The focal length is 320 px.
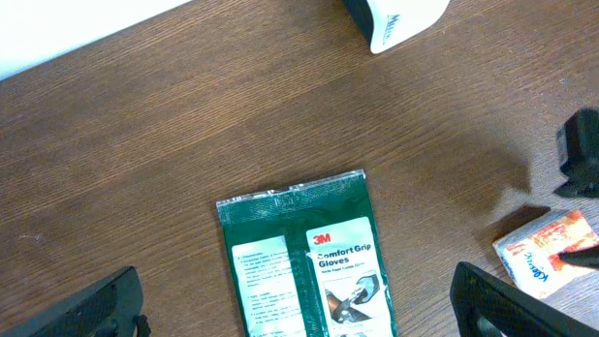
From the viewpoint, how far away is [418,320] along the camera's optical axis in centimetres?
29.3

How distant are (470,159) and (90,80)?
0.401 metres

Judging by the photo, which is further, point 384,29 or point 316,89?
point 316,89

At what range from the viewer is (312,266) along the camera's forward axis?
0.934 feet

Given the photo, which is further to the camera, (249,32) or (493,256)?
(249,32)

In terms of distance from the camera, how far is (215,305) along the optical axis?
0.965 ft

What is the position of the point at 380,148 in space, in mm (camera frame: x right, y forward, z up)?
(82, 318, 20)

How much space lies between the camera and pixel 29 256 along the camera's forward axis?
0.987 feet

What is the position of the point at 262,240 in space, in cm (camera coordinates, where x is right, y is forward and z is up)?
(-3.5, 29.1, -6.7)

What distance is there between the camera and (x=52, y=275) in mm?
298

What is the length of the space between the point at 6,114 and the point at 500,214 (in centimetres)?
51.2

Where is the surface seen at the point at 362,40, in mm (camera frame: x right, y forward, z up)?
(68, 336, 137)

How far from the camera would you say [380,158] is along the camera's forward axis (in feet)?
1.038

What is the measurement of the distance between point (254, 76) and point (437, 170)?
0.689 feet

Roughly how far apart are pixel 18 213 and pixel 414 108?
410 millimetres

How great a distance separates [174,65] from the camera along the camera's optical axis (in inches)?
13.03

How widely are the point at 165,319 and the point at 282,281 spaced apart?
0.389ft

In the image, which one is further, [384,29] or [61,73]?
[61,73]

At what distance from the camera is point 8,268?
0.299 metres

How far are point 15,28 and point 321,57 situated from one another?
28.9cm

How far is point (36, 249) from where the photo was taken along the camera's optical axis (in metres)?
0.302
